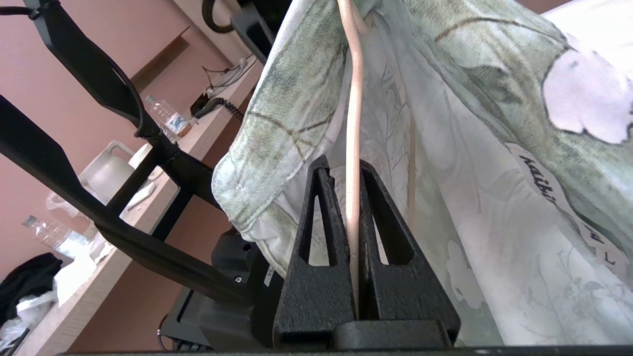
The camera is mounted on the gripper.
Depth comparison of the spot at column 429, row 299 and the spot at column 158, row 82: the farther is the spot at column 158, row 82.
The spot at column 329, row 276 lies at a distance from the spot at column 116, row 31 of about 1.49 meters.
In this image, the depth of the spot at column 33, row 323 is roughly 0.80 meters.
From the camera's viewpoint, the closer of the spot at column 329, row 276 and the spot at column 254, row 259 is the spot at column 329, row 276.
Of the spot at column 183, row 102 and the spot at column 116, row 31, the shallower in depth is the spot at column 116, row 31.
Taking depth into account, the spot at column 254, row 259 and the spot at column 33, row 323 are 0.88 meters apart.
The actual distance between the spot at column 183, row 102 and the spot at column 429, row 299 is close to 1.51 meters.
